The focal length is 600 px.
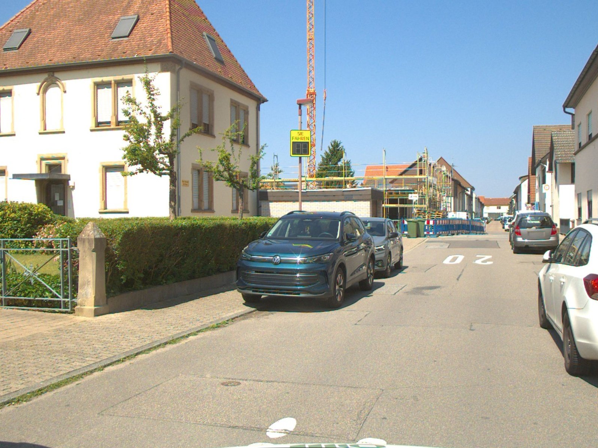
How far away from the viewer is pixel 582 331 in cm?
570

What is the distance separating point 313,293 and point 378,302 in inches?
67.9

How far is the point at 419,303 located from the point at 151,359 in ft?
18.6

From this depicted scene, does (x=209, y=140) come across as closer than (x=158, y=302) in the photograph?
No

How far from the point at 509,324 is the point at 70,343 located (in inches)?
239

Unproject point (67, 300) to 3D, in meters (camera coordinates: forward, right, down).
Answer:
(9.22, -3.52, 1.11)

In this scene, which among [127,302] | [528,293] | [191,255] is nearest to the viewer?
[127,302]

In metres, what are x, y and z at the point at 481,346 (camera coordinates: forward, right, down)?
(7.34, 2.22, 1.43)

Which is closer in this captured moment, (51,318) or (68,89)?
(51,318)

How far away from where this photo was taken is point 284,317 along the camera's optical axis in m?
9.84

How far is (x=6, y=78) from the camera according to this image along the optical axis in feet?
90.0

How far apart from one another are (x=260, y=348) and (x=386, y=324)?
91.6 inches

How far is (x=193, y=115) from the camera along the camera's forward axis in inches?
1074

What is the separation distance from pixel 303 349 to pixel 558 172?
125 ft

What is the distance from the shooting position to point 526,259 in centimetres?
2185

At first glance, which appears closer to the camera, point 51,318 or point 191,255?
point 51,318

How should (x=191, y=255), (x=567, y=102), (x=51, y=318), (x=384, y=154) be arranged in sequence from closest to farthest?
(x=51, y=318) → (x=191, y=255) → (x=567, y=102) → (x=384, y=154)

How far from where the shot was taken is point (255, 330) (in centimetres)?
865

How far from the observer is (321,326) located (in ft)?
29.2

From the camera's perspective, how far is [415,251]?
26174 millimetres

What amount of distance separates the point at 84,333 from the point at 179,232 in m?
3.33

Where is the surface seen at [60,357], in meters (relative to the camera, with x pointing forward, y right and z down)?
(6.73, -2.64, 1.41)

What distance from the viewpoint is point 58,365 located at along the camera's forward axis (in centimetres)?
647
